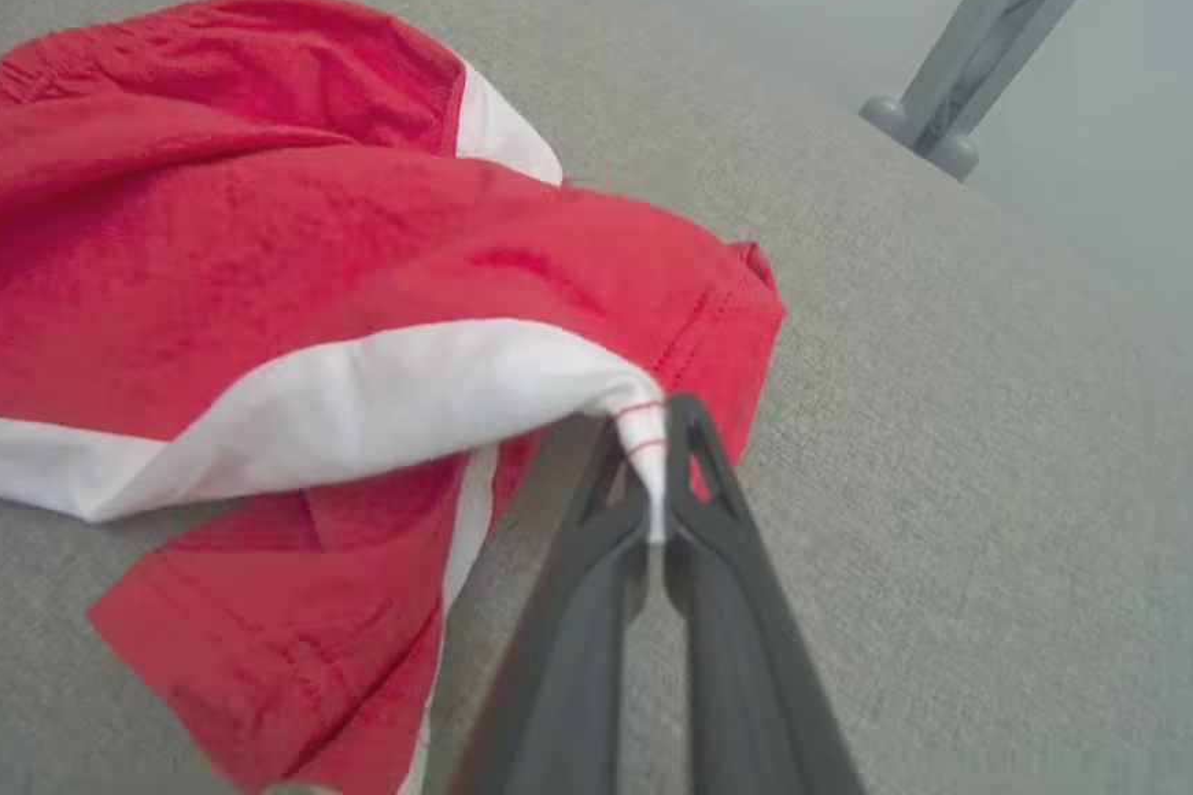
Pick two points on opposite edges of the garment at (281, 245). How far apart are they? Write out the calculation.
True size ≈ 15.9 cm
Endpoints: (75, 515), (436, 44)
Size in the image = √((436 − 75)² + (515 − 44)²) = 593 px
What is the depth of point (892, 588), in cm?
19.8
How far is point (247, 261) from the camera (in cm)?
15.6
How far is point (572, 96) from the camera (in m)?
0.28
